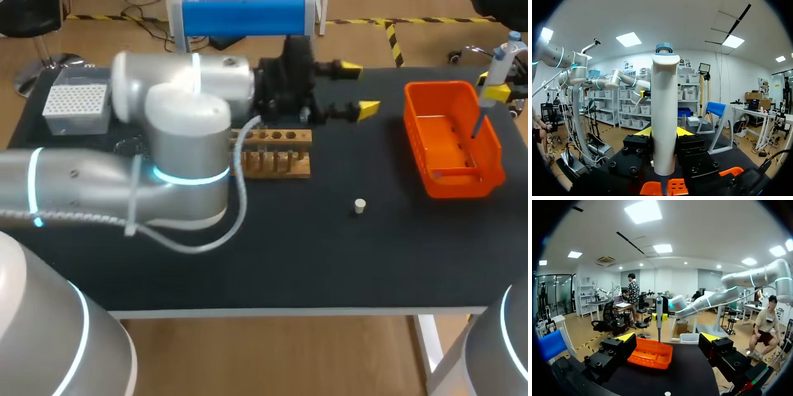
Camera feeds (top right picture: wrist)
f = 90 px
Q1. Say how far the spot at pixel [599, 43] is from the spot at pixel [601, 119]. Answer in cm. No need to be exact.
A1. 302 centimetres

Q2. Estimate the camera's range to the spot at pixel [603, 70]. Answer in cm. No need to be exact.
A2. 317 centimetres

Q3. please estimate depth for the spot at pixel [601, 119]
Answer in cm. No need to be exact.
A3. 269 centimetres

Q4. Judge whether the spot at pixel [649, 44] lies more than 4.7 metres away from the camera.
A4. No

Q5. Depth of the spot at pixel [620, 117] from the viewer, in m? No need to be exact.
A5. 2.63 metres

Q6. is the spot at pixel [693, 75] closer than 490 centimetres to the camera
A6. Yes

